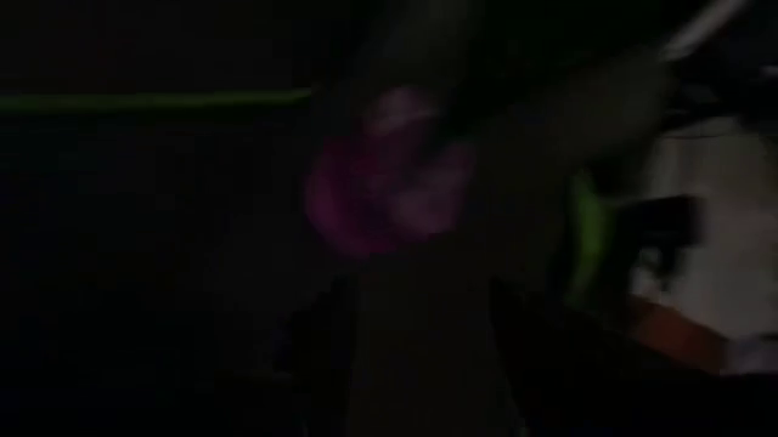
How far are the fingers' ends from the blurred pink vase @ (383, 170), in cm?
6.7 centimetres
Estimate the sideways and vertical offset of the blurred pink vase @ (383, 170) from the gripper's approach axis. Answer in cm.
left: 1.4 centimetres; up: 2.0 centimetres
